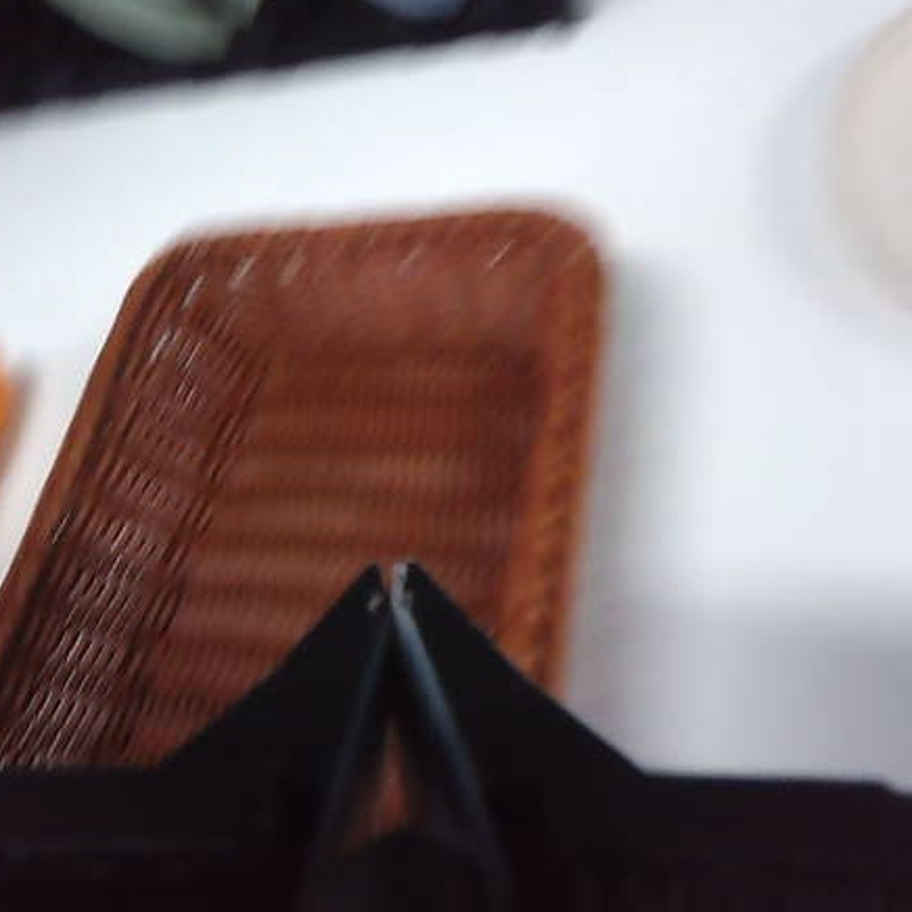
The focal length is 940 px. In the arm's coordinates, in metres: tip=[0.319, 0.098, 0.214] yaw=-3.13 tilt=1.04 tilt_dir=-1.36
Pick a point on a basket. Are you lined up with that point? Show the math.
Basket: pixel (337, 452)
Going straight down, the gripper lands at: (594, 863)
Gap right in the image ≈ -0.082 m
Gap up in the image ≈ 0.153 m
Image right, in the arm's axes = (cos(yaw), sin(yaw)) = (cos(-3.13), sin(-3.13)) = (-1.000, -0.012)
Image up, in the arm's axes = (-sin(yaw), cos(yaw)) = (0.012, -1.000)
Move = gap right × image right + gap up × image up = -0.082 × (-1.000, -0.012) + 0.153 × (0.012, -1.000) = (0.084, -0.152) m
New position = tip + move = (0.319, 0.098) + (0.084, -0.152) = (0.403, -0.054) m
Length of the move = √(0.084² + (-0.152)²) = 0.174 m
Lined up (within 0.02 m)? 0.174 ≥ 0.02, so no
